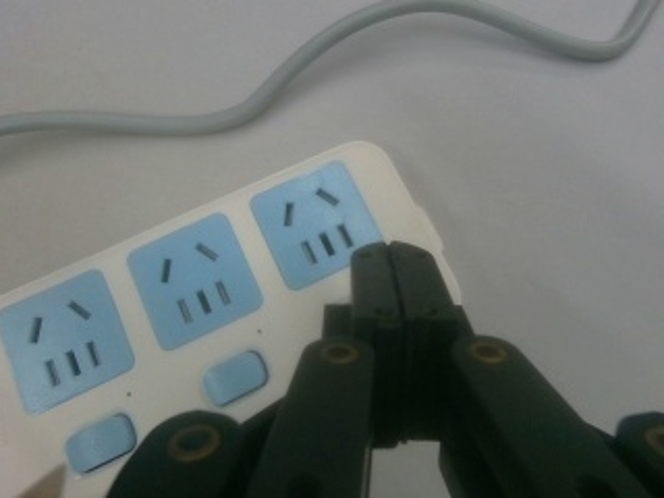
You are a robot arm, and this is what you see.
**Question:** For this image, determine the depth of the surface at (287, 196). [centimetres] Answer in JSON.
**Answer:** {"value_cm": 14.9}

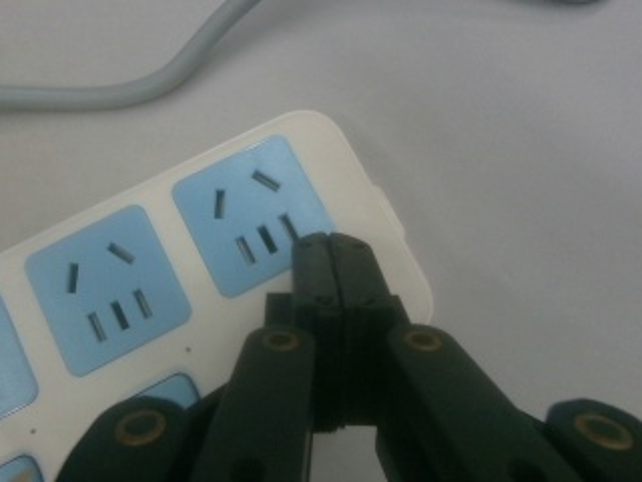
**Question:** For this image, determine the depth of the surface at (259, 398). [centimetres] Answer in JSON.
**Answer:** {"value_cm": 5.9}

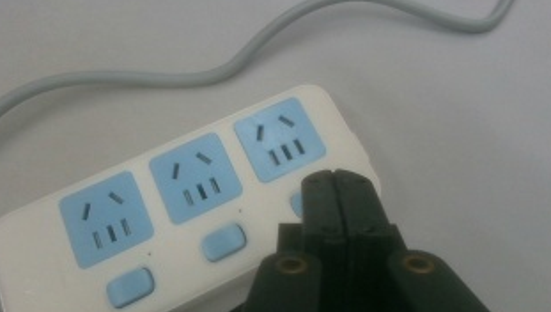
**Question:** For this image, determine the depth of the surface at (114, 247). [centimetres] Answer in JSON.
**Answer:** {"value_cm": 16.6}

